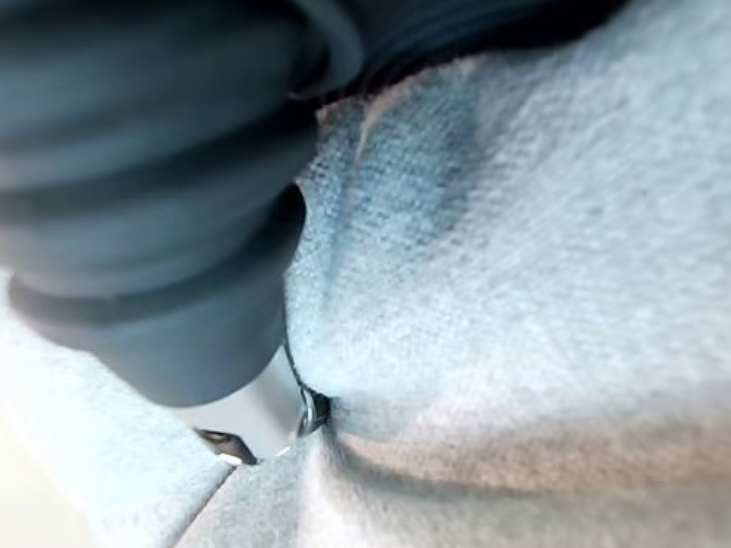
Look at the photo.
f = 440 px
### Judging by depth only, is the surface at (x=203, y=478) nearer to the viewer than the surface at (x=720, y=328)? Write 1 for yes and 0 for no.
0

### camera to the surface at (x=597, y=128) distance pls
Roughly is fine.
0.06 m

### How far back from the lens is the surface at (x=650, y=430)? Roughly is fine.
0.06 m

